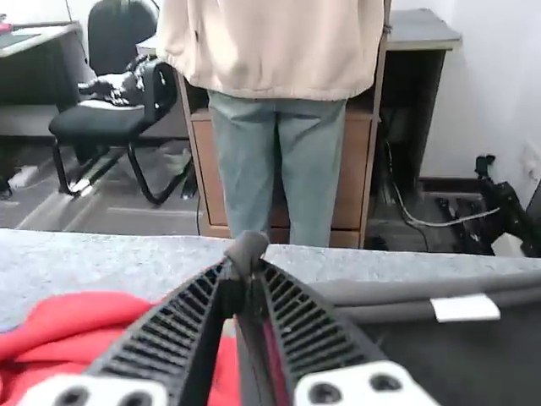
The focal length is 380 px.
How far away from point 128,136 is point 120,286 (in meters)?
1.276

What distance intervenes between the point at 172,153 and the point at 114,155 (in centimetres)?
31.1

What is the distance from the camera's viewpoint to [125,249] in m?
0.454

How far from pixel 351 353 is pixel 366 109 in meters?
1.072

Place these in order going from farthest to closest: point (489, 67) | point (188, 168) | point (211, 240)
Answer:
point (188, 168), point (489, 67), point (211, 240)

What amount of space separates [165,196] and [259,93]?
3.723 ft

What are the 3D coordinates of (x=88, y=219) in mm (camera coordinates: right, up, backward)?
(-771, -88, -1723)

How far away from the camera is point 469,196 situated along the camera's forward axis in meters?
1.758

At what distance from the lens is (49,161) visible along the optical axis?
7.107 feet

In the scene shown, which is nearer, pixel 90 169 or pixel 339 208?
pixel 339 208

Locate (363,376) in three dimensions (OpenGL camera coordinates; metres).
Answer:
(0.019, -0.033, -0.073)

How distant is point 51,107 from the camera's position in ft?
6.664

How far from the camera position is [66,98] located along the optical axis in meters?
1.930

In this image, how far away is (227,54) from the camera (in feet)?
2.557

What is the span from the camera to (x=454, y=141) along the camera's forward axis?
1677 millimetres

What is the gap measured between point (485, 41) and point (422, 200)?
677 millimetres

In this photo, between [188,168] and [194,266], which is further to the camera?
[188,168]

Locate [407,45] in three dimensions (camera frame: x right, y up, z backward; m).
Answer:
(0.495, 0.524, -1.311)

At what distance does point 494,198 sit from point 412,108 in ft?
1.674

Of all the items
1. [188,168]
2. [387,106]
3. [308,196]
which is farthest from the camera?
[188,168]

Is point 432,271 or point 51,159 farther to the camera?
point 51,159

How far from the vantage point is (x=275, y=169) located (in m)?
1.018

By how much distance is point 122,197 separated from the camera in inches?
73.35
